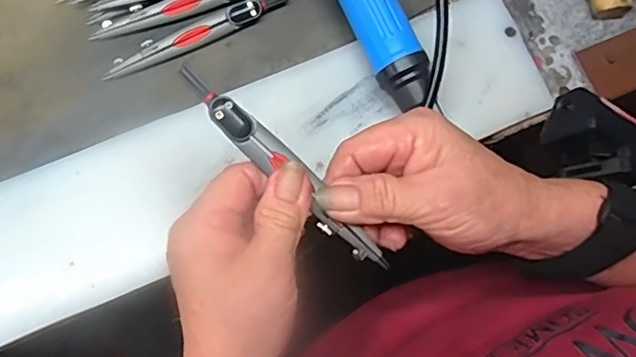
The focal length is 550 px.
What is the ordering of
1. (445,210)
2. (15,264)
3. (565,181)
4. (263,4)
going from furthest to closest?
(263,4)
(15,264)
(565,181)
(445,210)

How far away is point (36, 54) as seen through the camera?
0.360 meters

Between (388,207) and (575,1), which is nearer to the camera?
(388,207)

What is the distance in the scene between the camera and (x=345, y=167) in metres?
0.263

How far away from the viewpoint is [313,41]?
378 mm

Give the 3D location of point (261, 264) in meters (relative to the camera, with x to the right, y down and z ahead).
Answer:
(-0.024, 0.036, 0.232)

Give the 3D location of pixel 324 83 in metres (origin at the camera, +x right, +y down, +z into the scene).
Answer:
(0.004, -0.062, 0.365)

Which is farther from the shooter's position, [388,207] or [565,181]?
[565,181]

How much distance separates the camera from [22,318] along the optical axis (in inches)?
12.42

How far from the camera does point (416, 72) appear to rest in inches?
13.44

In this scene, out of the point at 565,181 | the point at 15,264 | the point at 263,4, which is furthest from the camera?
the point at 263,4

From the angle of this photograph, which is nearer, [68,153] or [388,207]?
[388,207]

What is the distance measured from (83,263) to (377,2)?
23.9 cm

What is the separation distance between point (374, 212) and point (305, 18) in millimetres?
182

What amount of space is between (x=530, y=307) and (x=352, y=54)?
18.8 centimetres

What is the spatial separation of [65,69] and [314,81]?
164 mm

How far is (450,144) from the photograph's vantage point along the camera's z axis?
0.254m

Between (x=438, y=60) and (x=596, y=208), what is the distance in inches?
4.80

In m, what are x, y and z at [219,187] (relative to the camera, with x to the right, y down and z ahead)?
(-0.044, 0.004, 0.248)

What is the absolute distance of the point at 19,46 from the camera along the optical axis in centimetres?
36.0

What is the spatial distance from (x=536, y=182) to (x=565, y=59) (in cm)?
16.2

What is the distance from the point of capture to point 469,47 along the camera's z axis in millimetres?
377

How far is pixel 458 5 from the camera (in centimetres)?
39.1
